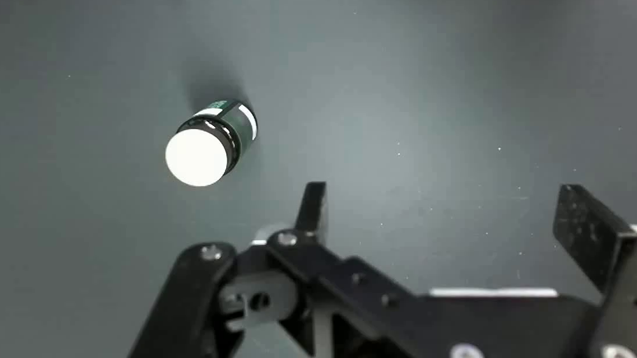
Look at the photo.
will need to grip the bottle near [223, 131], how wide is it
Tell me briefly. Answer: To fit around the bottle near [223, 131], the fingers should spread 2.4 in.
